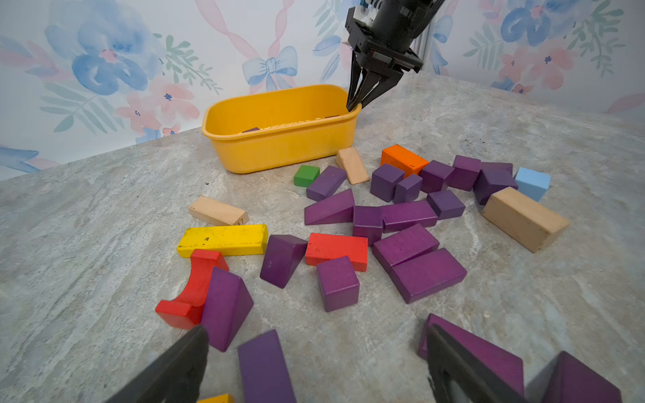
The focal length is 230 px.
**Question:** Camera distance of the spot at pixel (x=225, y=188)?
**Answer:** roughly 12.9 inches

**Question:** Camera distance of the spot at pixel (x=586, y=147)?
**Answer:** roughly 13.8 inches

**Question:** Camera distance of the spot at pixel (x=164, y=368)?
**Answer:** roughly 2.7 inches

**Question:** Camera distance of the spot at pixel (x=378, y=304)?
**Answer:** roughly 7.7 inches

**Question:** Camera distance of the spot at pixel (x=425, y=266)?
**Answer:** roughly 8.0 inches

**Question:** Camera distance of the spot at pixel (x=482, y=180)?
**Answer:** roughly 10.7 inches

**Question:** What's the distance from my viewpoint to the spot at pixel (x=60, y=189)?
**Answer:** roughly 13.9 inches

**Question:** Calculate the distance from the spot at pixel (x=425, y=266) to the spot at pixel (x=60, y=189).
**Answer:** roughly 20.8 inches

